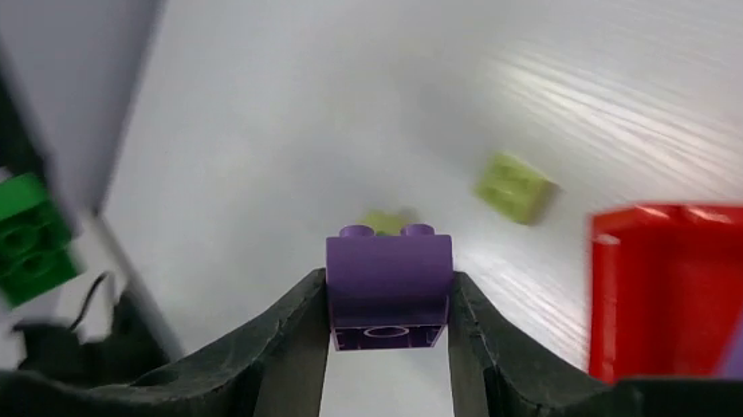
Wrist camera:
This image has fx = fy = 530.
1. If the green lego at x=18, y=232 and the purple brick at x=388, y=280 swapped places, would the green lego at x=18, y=232 look smaller to the camera afterward?
no
2. Putting the purple brick at x=388, y=280 and the green lego at x=18, y=232 in a lunchbox without changing their sideways order in the image, on which side does the green lego at x=18, y=232 end up: right or left?
left
3. Suppose someone exchanges the positions of the purple brick at x=388, y=280 and the green lego at x=18, y=232; where would the green lego at x=18, y=232 sit relative to the purple brick at x=388, y=280 in the photo, right or left?
right
4. Would taping a card over the left half of the image leave the red tray at x=676, y=267 mostly uncovered?
yes
